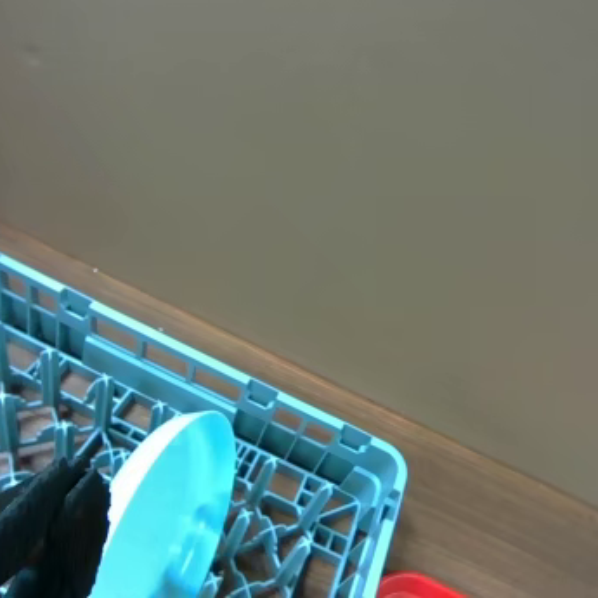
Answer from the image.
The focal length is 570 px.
how far is the upright plate at (169,493) off the gripper centerline, left or right? (in cm) No need to be exact. Say it as you would aloud. -> Left fifteen centimetres
Wrist camera view: which way, up or down, to aim the gripper at the upright plate at (169,493)? -> Down
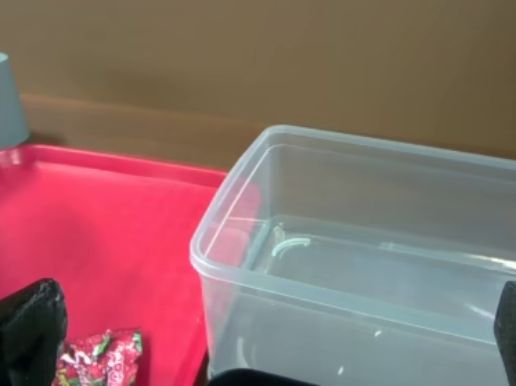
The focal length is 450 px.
how far is the red tray at (79,222) off the gripper centerline, left or right? (in cm) No need to be exact. Say it as you would aloud. -> Left eighteen centimetres
Wrist camera view: which way, up or down, to aim the gripper at the wrapper at (98,357)? -> Down
